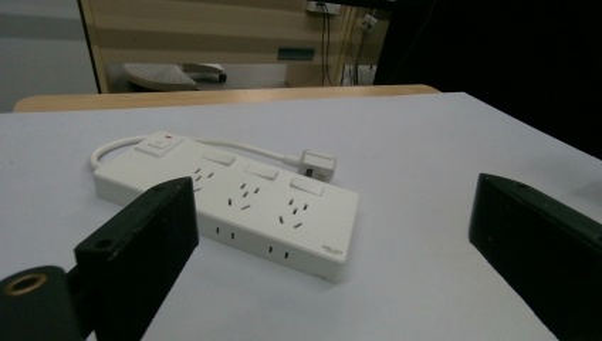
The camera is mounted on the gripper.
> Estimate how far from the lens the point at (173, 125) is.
374 millimetres
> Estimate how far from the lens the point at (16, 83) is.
1166 millimetres
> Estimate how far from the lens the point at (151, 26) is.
1283 millimetres
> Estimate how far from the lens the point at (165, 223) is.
79 millimetres
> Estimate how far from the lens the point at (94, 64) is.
1269 millimetres
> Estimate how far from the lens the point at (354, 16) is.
1672 millimetres
